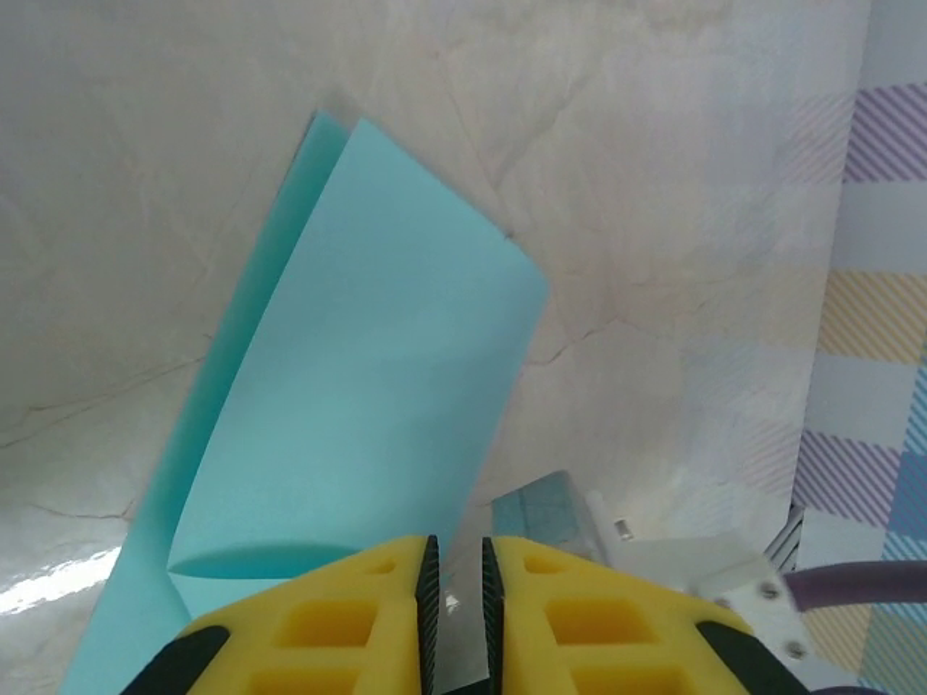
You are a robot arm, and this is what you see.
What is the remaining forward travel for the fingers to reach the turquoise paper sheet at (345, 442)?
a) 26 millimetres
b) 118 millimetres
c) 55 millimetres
c
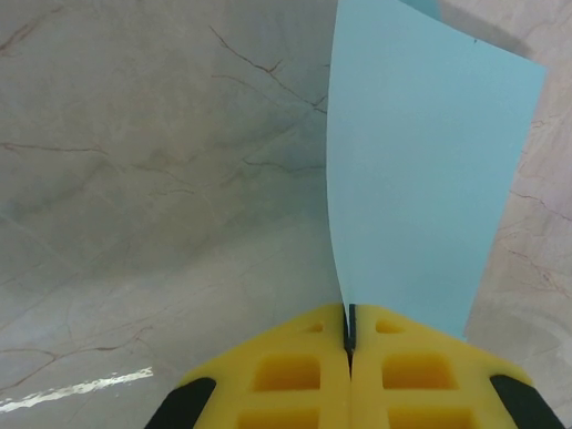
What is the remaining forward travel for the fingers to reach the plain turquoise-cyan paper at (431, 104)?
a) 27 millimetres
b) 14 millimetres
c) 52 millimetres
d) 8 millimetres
c
